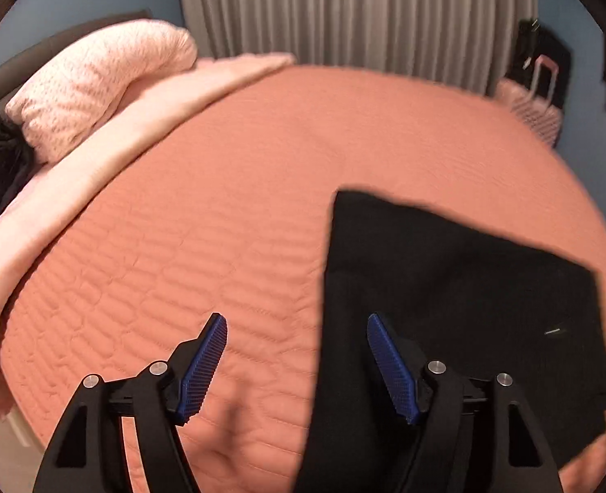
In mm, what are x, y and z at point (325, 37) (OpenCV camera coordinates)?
(147, -1322, 1198)

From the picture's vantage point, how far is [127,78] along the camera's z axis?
1.629ft

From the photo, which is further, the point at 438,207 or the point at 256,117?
the point at 256,117

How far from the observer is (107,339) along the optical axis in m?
0.169

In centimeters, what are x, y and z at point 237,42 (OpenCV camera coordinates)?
(-45.7, -145.6, 133.2)

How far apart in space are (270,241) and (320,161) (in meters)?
0.156

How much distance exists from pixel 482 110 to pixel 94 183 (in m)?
1.020

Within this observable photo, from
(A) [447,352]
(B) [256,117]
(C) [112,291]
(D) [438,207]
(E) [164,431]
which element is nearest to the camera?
(E) [164,431]

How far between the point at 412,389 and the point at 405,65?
1740 mm

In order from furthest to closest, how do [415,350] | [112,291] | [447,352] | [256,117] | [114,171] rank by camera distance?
[256,117]
[114,171]
[112,291]
[447,352]
[415,350]

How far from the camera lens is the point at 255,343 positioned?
171mm

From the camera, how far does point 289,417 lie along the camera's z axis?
13.7 cm

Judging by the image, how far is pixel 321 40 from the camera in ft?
4.010

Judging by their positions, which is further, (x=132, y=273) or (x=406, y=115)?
(x=406, y=115)

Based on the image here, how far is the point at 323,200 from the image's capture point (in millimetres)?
270

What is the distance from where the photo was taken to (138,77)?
55.3 centimetres

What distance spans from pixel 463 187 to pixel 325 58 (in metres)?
1.530

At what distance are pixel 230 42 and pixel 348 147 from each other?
1746 mm

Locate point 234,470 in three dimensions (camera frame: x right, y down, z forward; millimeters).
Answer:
(-44, 144, 112)

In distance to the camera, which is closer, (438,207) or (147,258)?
(147,258)

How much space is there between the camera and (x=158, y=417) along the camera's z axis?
50 millimetres

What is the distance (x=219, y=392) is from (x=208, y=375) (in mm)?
83

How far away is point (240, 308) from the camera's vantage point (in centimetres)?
18.8
